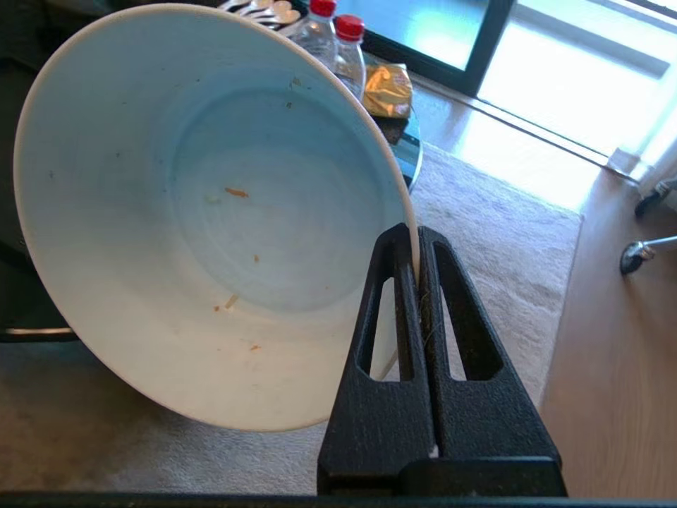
Euclidean the spot at pixel (3, 442)–the bowl @ (205, 212) (feet) ... 2.6
depth reading for the spot at pixel (570, 240) (feet) ... 4.3
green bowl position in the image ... can't see any green bowl
the spot at pixel (639, 132) camera distance (feet) ... 5.2
